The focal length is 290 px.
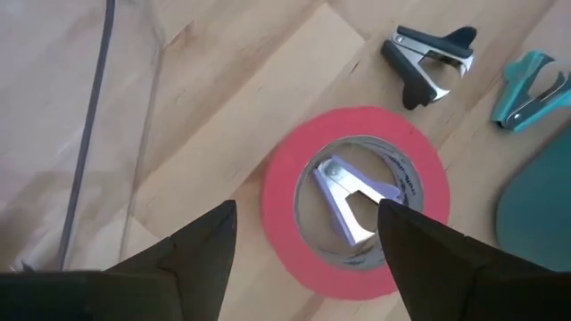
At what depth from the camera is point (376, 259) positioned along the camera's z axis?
0.588 ft

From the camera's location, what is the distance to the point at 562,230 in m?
0.161

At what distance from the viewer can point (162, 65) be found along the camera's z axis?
0.179 metres

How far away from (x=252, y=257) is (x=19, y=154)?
0.148 m

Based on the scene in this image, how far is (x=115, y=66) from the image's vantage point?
0.172m

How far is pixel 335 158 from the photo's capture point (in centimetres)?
18.6

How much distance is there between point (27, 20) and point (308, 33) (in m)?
0.167

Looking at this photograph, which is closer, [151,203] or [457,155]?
[151,203]

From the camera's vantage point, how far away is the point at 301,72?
19.5cm

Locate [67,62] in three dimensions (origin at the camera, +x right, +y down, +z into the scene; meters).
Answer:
(-0.127, -0.059, 0.168)

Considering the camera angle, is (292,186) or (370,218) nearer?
(292,186)

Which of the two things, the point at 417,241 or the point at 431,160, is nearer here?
the point at 417,241

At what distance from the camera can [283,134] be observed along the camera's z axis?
192 mm

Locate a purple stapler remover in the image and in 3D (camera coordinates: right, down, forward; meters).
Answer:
[336, 184], at (0.034, 0.013, 0.183)

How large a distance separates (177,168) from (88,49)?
0.087 meters

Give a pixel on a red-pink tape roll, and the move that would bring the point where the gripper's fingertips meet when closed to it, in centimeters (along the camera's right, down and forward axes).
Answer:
(294, 233), offset (-0.4, 2.2, 5.8)

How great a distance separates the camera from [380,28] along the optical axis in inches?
8.09

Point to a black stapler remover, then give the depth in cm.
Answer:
(409, 68), 19.0 cm

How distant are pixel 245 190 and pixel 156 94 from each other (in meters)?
0.081

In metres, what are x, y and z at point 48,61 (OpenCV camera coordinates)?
(-0.136, -0.059, 0.166)
